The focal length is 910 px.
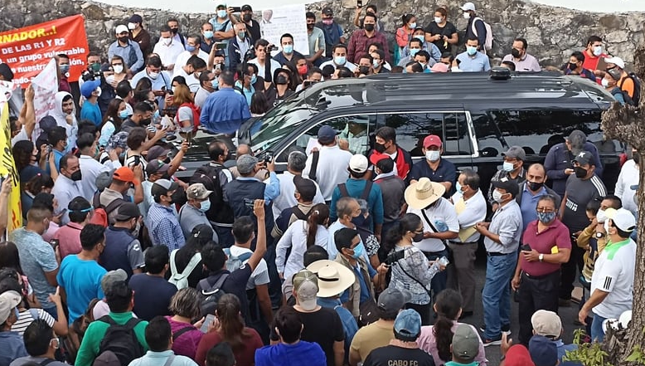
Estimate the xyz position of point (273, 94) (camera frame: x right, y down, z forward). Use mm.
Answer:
(-699, -1258, 12948)

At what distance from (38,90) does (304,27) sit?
635cm

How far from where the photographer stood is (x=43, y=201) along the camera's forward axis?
7.37 m

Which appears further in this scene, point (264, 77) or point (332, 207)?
point (264, 77)

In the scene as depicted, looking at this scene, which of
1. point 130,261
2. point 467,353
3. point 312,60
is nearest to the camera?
point 467,353

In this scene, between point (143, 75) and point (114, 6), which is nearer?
point (143, 75)

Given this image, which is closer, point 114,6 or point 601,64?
point 601,64

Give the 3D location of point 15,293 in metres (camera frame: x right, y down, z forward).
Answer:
(-2.02, 0.73, 6.00)

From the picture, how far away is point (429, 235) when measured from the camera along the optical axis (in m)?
8.30

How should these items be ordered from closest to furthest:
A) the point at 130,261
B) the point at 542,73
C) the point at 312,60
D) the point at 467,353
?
the point at 467,353, the point at 130,261, the point at 542,73, the point at 312,60

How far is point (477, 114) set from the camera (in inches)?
389

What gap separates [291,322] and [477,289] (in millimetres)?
4114

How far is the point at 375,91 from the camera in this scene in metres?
10.7

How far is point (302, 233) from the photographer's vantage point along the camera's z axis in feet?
25.2

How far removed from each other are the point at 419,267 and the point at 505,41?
1027cm

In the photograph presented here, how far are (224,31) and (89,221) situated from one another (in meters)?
8.55

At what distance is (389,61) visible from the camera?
52.2 ft

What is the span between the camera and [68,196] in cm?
854

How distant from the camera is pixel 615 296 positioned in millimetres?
7197

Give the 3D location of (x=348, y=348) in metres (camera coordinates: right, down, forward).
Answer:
(0.19, 1.22, 6.74)

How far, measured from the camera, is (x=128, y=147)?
9.37 metres

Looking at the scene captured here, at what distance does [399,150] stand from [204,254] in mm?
3321

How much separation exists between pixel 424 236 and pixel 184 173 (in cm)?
287
